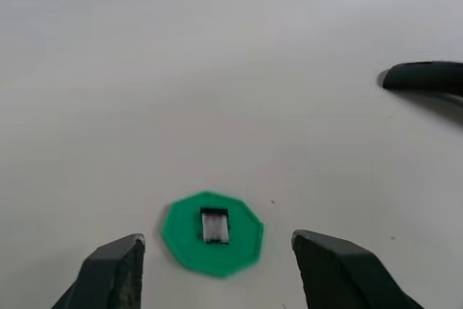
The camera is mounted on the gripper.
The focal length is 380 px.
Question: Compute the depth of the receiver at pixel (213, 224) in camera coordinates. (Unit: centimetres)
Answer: about 18.8 centimetres

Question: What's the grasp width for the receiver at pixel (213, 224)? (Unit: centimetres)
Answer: about 1.3 centimetres

